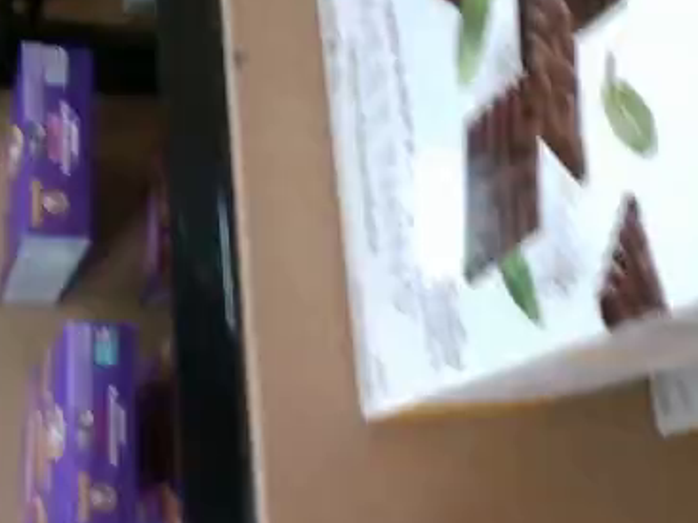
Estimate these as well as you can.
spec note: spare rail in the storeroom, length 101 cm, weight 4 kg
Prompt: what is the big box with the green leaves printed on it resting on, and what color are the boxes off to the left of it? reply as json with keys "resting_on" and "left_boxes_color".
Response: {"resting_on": "tan surface", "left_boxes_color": "purple"}

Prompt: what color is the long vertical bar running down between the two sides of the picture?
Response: it's black.

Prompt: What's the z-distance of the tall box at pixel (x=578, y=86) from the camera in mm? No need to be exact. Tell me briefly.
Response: The z-distance from the camera to the tall box at pixel (x=578, y=86) is 213 mm.

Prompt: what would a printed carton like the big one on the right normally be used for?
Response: it's normally used for packaging and holding a product, probably something to eat.

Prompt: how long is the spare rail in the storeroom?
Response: 101 cm

